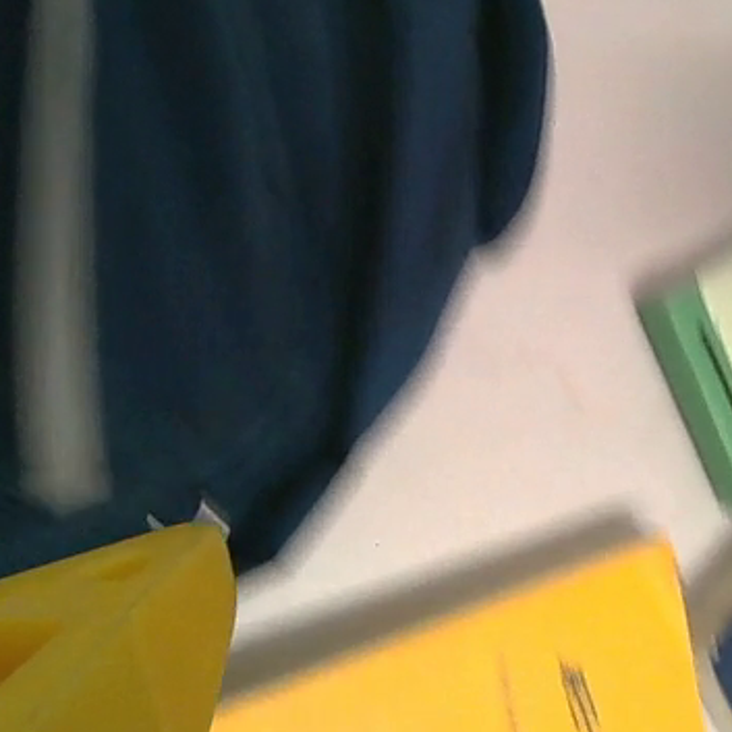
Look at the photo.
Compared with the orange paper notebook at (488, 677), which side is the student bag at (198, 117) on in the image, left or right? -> left
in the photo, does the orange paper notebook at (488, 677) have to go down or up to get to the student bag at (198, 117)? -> up
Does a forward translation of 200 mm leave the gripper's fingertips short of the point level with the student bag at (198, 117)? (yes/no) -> No
